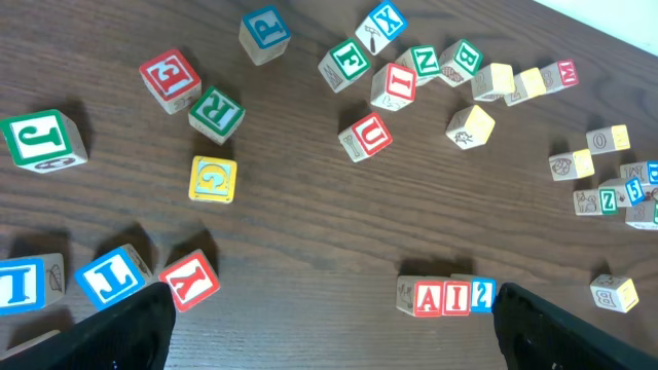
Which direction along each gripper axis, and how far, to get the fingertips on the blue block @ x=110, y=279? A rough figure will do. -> Left: 5 inches / down: 3 inches / forward: 4 inches.
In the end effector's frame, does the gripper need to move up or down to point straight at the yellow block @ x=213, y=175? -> Down.
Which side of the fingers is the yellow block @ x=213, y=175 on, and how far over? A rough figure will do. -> Left: 3 inches.
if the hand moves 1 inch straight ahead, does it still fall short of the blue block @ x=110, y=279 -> Yes.
